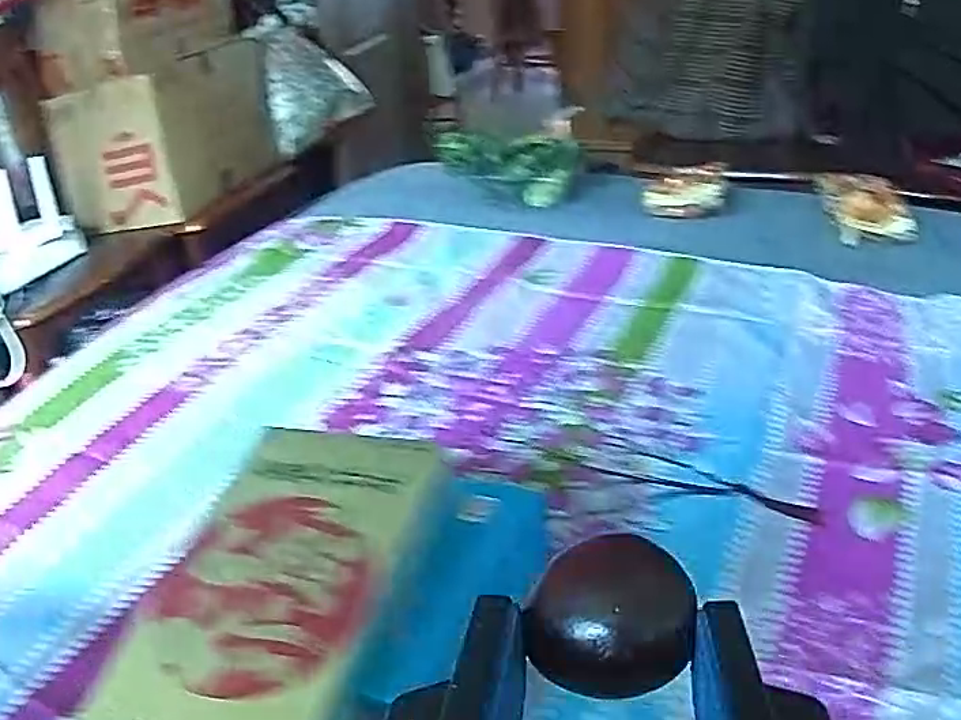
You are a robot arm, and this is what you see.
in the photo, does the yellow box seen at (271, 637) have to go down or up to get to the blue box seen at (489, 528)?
up
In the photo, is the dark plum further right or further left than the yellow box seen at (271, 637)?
right
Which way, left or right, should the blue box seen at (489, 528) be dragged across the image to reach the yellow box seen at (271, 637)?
left
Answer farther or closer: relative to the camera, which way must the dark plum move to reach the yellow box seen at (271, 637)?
farther
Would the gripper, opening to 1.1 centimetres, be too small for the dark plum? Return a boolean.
true
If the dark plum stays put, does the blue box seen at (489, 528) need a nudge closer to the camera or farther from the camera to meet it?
closer
